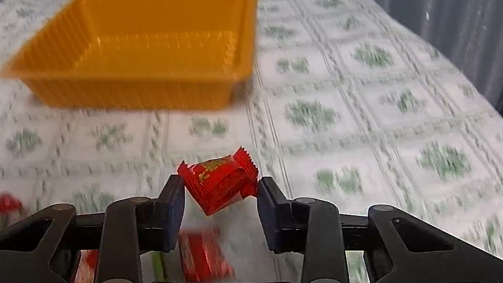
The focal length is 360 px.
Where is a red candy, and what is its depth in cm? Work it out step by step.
Location: (222, 181)
Edge pixels: (212, 159), (232, 203)
Size in the image = sqrt((232 - 212)^2 + (203 - 159)^2) = 48 px
True size ≈ 2.0 cm
Distance from the camera = focal length * true size / size in the image = 360 * 2.0 / 48 = 15.0 cm
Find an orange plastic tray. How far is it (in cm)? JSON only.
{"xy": [178, 46], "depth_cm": 46.5}
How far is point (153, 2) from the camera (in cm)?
47.0
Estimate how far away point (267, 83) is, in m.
0.386
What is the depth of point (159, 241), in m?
0.091
